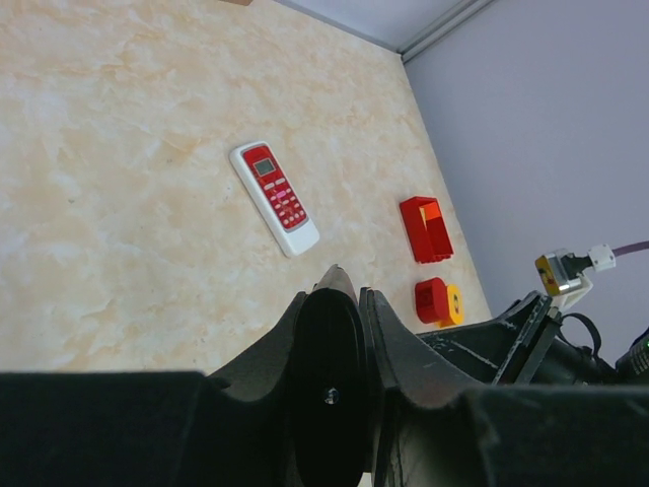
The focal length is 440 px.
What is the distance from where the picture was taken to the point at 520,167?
0.788 m

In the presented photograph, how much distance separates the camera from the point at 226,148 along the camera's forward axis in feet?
1.578

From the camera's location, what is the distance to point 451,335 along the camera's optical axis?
0.389 meters

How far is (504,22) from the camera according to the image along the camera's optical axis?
786mm

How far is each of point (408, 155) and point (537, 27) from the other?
0.321 meters

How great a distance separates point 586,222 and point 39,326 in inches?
30.24

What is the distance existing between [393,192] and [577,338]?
404 mm

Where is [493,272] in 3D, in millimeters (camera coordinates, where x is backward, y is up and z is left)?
(-836, -56, -327)

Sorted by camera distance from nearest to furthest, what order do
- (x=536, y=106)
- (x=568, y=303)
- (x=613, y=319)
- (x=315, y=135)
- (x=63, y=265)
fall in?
(x=63, y=265) < (x=568, y=303) < (x=315, y=135) < (x=613, y=319) < (x=536, y=106)

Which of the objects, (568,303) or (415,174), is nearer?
(568,303)

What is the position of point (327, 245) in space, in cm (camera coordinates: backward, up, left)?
(-54.4, -0.2, -0.4)

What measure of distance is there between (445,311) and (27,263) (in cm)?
49.6

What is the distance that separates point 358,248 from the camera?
0.585 metres

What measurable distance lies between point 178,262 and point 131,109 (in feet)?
0.500

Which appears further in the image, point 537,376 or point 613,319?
point 613,319

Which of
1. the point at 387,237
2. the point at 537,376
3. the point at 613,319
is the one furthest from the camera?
the point at 613,319

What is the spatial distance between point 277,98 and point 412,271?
0.311m

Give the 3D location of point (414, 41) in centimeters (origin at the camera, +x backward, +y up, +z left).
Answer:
(-89.3, 41.7, -18.5)

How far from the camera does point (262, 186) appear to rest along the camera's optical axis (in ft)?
1.567

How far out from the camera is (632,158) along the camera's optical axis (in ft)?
2.197

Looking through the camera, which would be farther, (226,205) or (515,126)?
(515,126)

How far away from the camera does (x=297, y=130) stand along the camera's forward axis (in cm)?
57.6

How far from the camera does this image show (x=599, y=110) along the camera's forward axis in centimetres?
69.5
